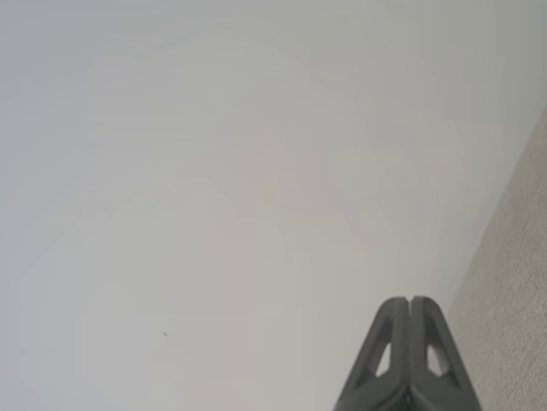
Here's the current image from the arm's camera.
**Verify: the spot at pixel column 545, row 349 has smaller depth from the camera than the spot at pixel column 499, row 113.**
Yes

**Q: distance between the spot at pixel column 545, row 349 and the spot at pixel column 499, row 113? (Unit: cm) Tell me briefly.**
~39.1 centimeters

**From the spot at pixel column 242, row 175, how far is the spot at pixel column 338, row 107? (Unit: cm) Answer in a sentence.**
I'd say 13.7 centimeters.

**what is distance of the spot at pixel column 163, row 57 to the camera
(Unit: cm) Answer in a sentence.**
It's 57.8 centimeters away.

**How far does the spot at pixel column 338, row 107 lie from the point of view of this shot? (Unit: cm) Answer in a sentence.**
It's 58.0 centimeters away.

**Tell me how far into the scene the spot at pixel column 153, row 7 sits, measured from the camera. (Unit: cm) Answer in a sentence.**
The camera is 56.7 centimeters from the spot at pixel column 153, row 7.

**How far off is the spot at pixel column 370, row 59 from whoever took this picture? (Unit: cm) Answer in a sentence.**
I'd say 55.7 centimeters.

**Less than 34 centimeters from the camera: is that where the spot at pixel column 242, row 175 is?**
No

